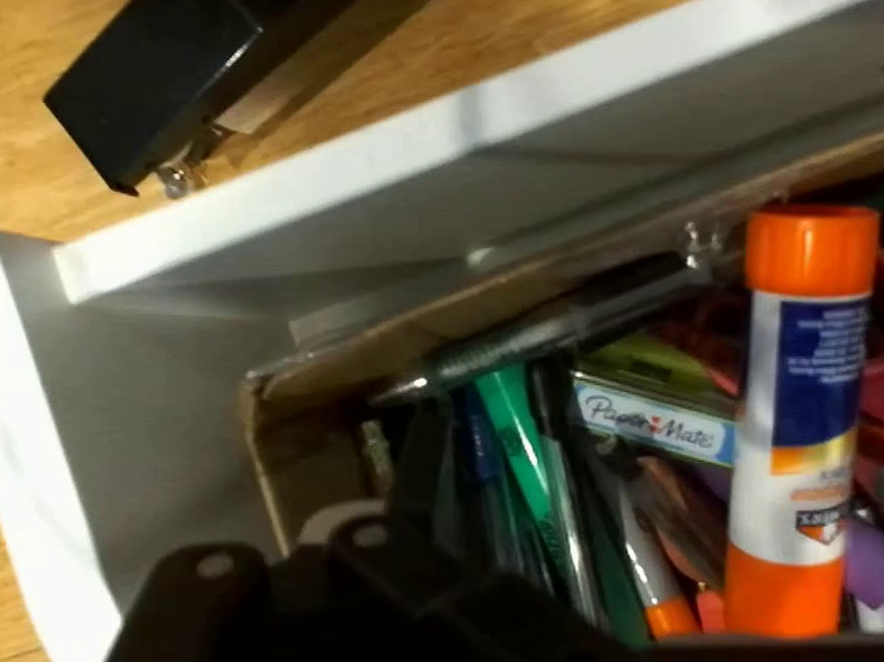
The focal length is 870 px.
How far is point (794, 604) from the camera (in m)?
0.185
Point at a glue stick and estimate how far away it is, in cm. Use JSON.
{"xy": [809, 243], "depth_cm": 17.0}
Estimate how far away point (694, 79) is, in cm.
17.4
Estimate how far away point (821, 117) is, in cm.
26.2
